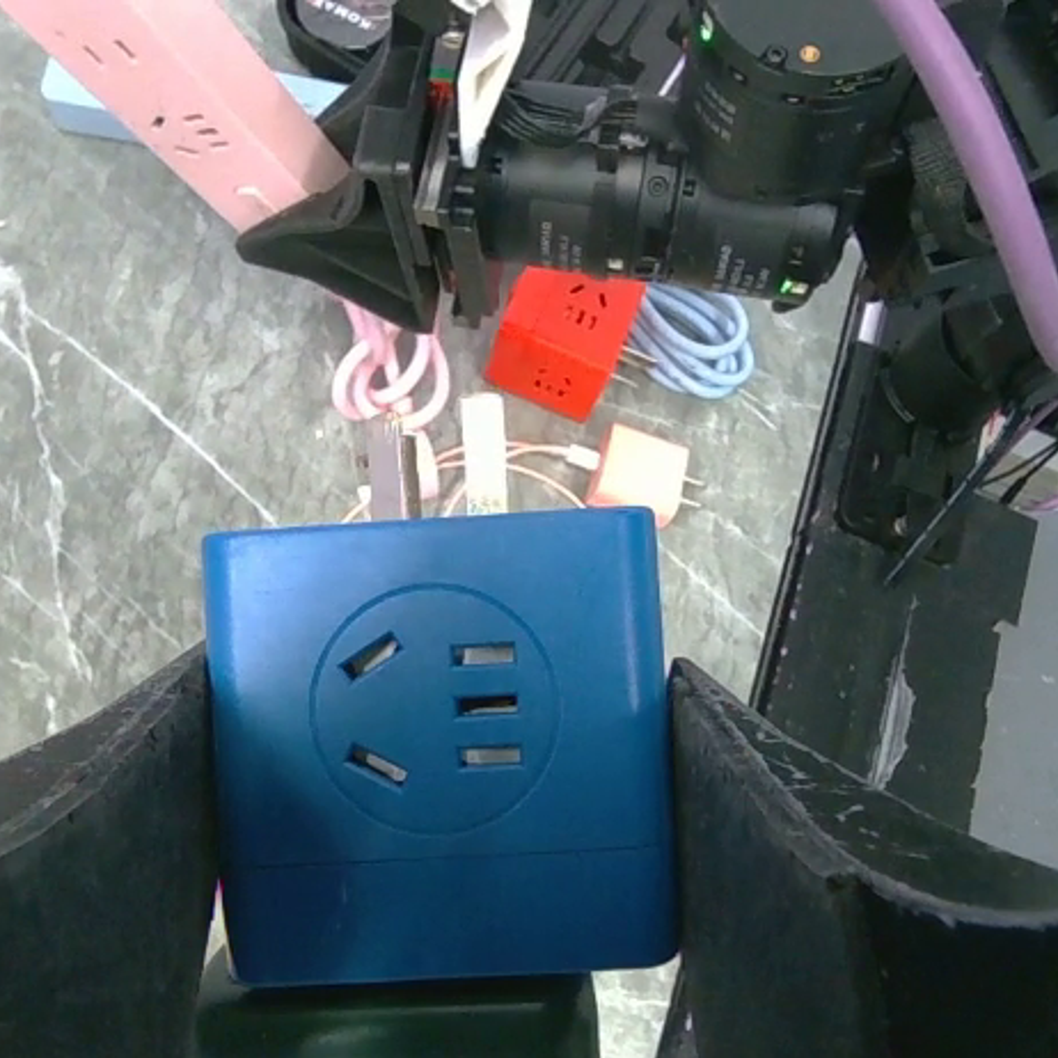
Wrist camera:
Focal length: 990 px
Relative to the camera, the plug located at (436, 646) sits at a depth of twelve centimetres.
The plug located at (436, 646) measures six centimetres across.
